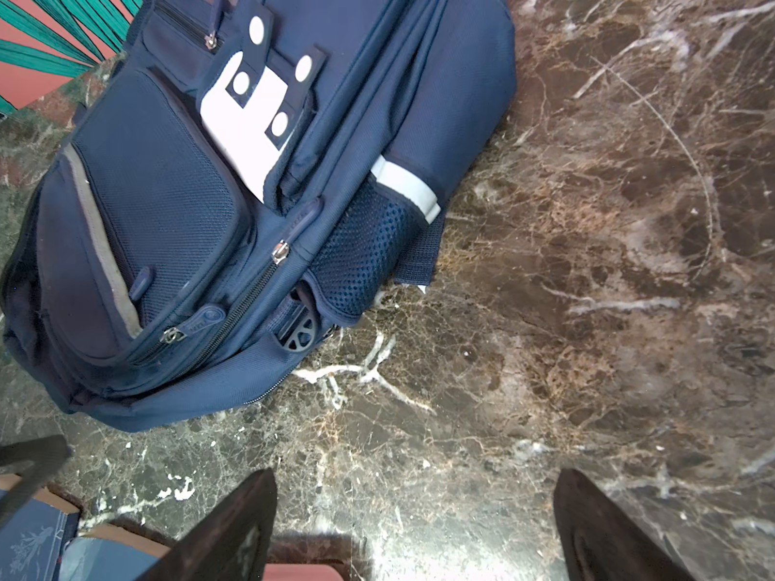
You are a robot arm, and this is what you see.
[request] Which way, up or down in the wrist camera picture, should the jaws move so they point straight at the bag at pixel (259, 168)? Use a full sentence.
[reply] From the wrist cam's viewpoint, getting the tool on the bag means going up.
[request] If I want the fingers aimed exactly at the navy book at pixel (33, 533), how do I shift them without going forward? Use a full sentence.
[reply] Relative to where the gripper currently aims, the navy book at pixel (33, 533) lies 0.330 m to the left and 0.210 m down.
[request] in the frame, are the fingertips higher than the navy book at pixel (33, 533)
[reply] Yes.
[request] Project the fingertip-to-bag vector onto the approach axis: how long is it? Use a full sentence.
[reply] In the gripper's forward direction, the gap from the tips to the bag measures 0.159 m.
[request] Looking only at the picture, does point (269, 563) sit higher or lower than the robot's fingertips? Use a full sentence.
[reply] Point (269, 563) is lower in the picture.
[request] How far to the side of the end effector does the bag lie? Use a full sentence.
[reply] The sideways correction needed to align the end effector with the bag is 0.094 m to the left.
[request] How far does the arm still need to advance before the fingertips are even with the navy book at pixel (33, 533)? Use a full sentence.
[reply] Depth-wise, along the approach, the navy book at pixel (33, 533) lies in front of the fingers by 0.110 m.
